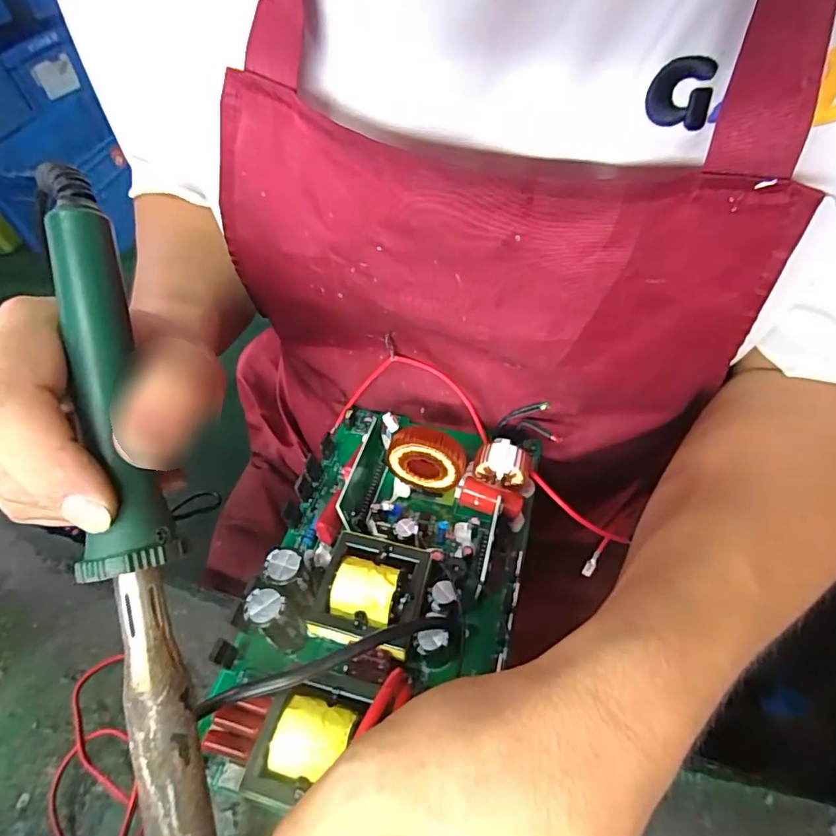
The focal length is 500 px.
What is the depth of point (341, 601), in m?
0.22
